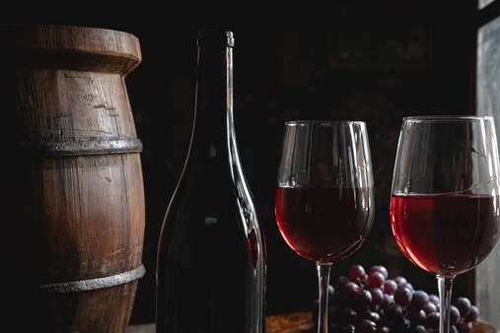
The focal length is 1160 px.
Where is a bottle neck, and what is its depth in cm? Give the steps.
Location: (214, 98)
Endpoints: (210, 153), (216, 43)
Size in the image = √((216 - 210)² + (153 - 43)²) = 110 px
Real size ≈ 8.6 cm
Depth = focal length × real size / size in the image = 1160 × 8.6 / 110 = 90.7 cm
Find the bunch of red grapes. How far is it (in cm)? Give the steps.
Location: (390, 310)
Endpoints: (328, 302), (476, 318)
Size in the image = √((476 - 328)² + (318 - 302)²) = 149 px
Real size ≈ 14.0 cm
Depth = focal length × real size / size in the image = 1160 × 14.0 / 149 = 109.0 cm
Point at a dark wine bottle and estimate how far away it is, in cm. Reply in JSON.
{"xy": [212, 260], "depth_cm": 91.4}
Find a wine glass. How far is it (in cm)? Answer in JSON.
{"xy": [446, 226], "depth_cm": 86.8}
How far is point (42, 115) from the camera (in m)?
0.99
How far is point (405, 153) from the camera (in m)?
0.89
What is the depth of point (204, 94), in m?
0.91
